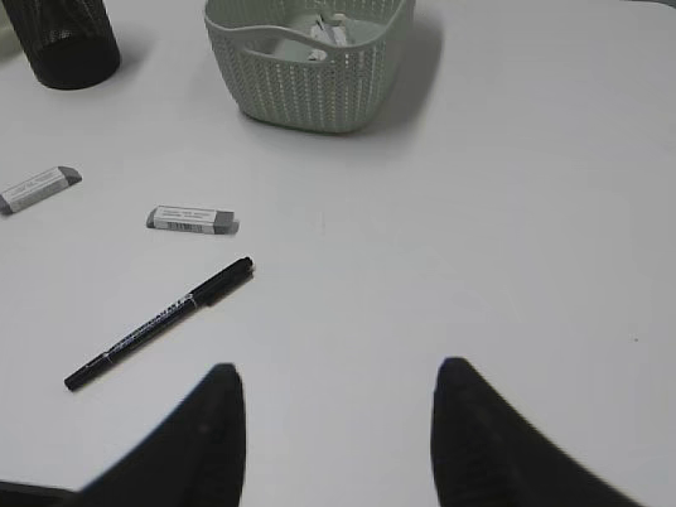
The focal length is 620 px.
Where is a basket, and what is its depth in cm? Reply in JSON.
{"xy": [309, 76], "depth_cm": 46.0}
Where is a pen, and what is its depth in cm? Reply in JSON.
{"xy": [159, 323], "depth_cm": 39.1}
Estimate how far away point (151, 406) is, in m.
0.364
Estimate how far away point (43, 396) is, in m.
0.369
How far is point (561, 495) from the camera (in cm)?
7.5
